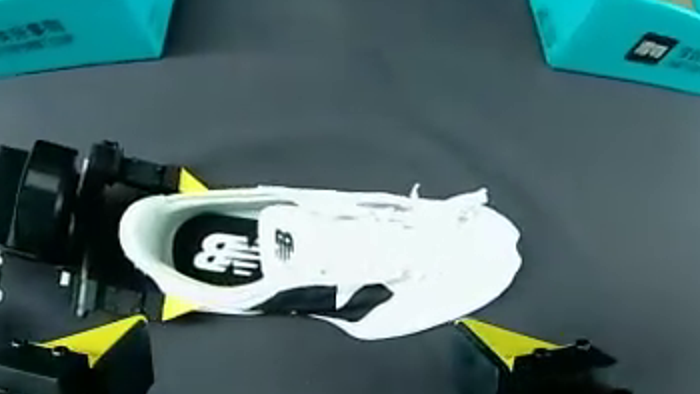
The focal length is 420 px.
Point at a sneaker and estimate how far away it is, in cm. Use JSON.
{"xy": [377, 265], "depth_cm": 26.1}
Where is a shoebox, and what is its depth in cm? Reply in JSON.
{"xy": [603, 5], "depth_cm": 28.0}
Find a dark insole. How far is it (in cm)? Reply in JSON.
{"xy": [217, 249], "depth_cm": 31.1}
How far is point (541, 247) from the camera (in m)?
0.337
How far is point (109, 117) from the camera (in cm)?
39.6
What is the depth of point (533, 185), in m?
0.354
